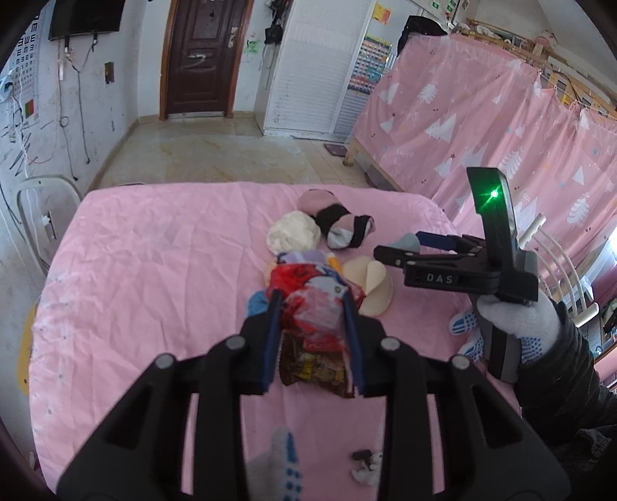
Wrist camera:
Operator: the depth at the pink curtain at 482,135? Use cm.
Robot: Approximately 102.5 cm
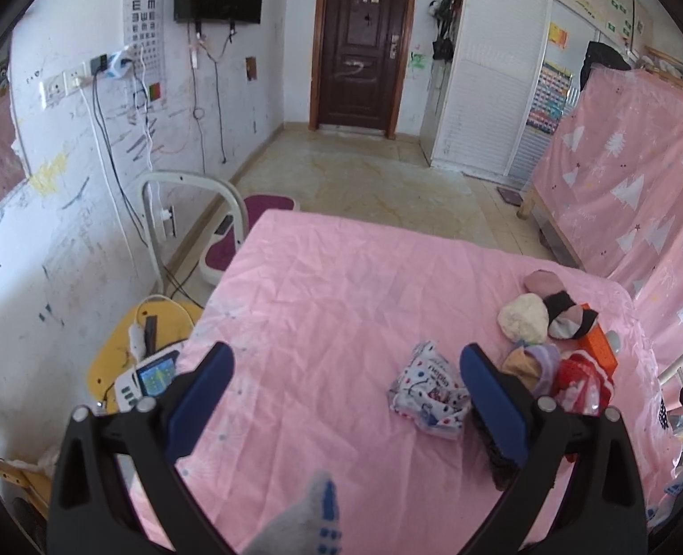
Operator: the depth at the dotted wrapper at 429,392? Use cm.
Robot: Approximately 15.5 cm
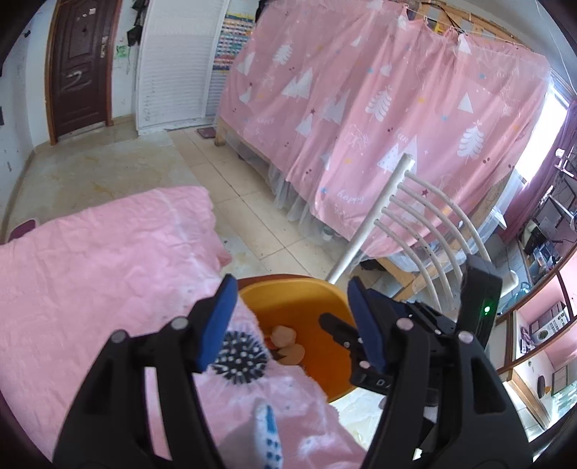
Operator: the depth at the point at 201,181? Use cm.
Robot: Approximately 149.1 cm
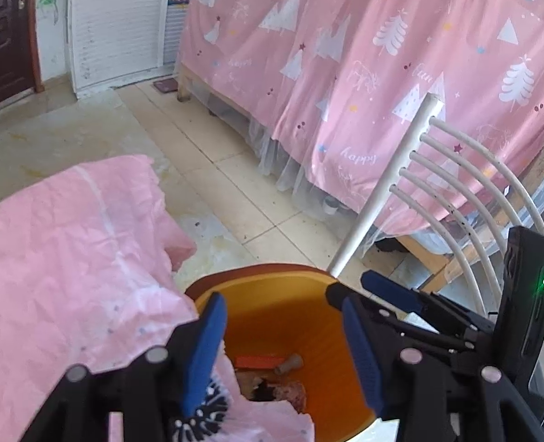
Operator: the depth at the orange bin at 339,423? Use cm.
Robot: Approximately 26.0 cm
